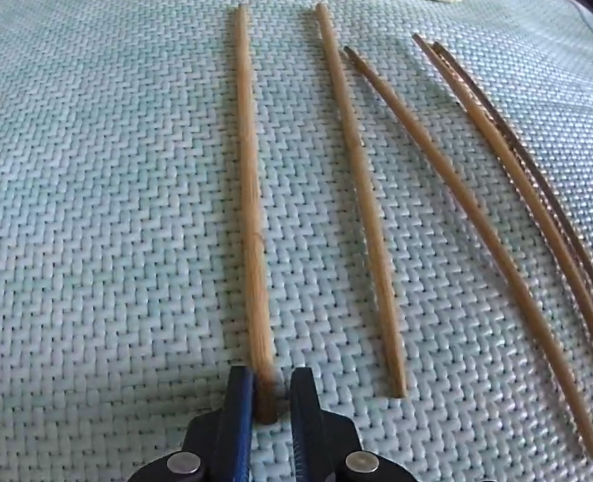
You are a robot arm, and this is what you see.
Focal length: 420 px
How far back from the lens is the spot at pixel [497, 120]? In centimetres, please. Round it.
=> 21 cm.
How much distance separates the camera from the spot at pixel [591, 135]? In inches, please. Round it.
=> 10 in.
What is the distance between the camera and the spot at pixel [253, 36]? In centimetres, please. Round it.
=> 22 cm.
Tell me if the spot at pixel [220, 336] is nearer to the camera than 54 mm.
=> No.
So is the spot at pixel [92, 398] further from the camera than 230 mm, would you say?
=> No.
